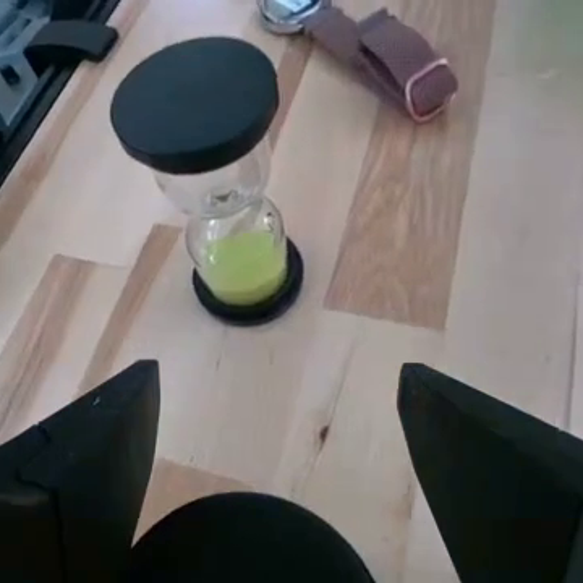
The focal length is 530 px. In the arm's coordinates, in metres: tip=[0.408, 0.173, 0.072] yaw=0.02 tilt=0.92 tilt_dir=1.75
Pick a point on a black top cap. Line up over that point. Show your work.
Black top cap: at (195, 102)
Where the gripper would land: (309, 474)
Offset right in the picture ≈ -0.018 m
Offset up in the picture ≈ 0.073 m
Picture right, in the arm's axes = (cos(yaw), sin(yaw)) = (cos(0.02), sin(0.02)) = (1.000, 0.020)
Picture up, in the arm's axes = (-sin(yaw), cos(yaw)) = (-0.020, 1.000)
Move = offset right × picture right + offset up × picture up = -0.018 × (1.000, 0.020) + 0.073 × (-0.020, 1.000) = (-0.019, 0.073) m
Goal = tip + move = (0.408, 0.173) + (-0.019, 0.073) = (0.389, 0.246) m
Length of the move = √((-0.019)² + 0.073²) = 0.075 m
Lined up before moving (within 0.02 m)? 0.075 ≥ 0.02, so no
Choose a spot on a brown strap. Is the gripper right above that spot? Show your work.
Brown strap: at (376, 42)
Where the gripper would land: (309, 474)
Offset right in the picture ≈ 0.047 m
Offset up in the picture ≈ 0.186 m
Picture right, in the arm's axes = (cos(yaw), sin(yaw)) = (cos(0.02), sin(0.02)) = (1.000, 0.020)
Picture up, in the arm's axes = (-sin(yaw), cos(yaw)) = (-0.020, 1.000)
Move = offset right × picture right + offset up × picture up = 0.047 × (1.000, 0.020) + 0.186 × (-0.020, 1.000) = (0.043, 0.187) m
Goal = tip + move = (0.408, 0.173) + (0.043, 0.187) = (0.451, 0.360) m
Length of the move = √(0.043² + 0.187²) = 0.192 m
Lined up (within 0.02 m)? 0.192 ≥ 0.02, so no
